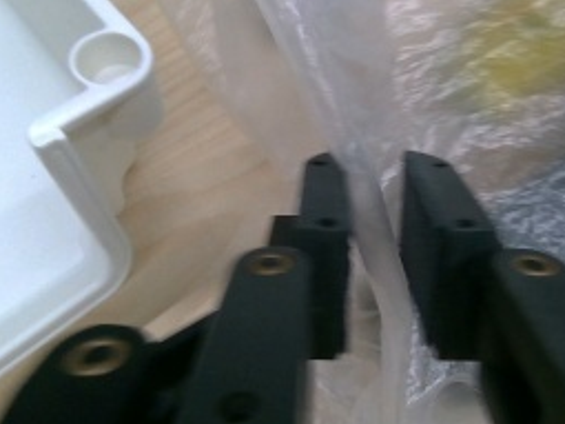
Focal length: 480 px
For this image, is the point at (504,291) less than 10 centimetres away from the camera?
Yes.

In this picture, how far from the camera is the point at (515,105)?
Roughly 17.4 centimetres.

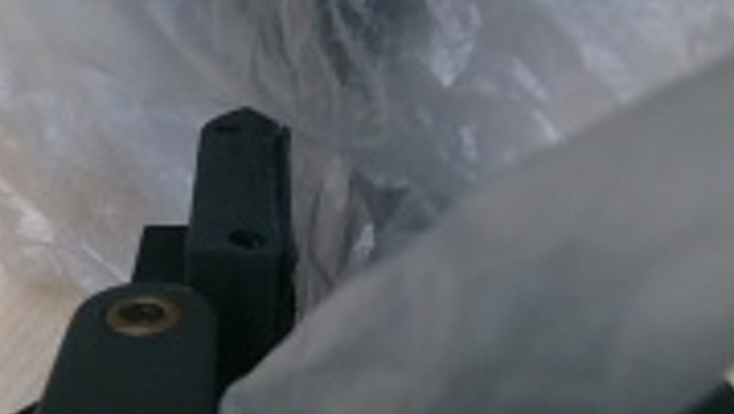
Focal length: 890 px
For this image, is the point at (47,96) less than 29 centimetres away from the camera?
Yes.

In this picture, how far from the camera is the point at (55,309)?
Roughly 13.5 centimetres.

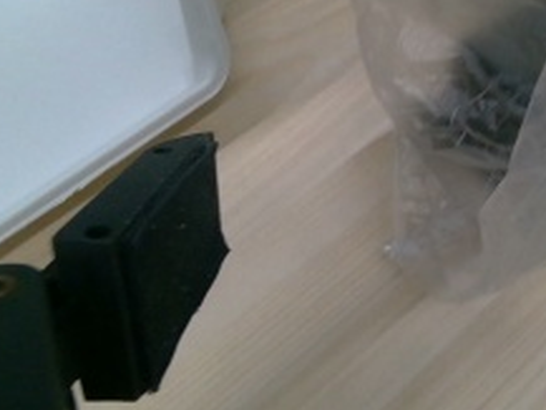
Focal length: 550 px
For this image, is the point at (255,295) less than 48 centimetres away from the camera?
Yes.

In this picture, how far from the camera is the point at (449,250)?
Roughly 20.6 centimetres.

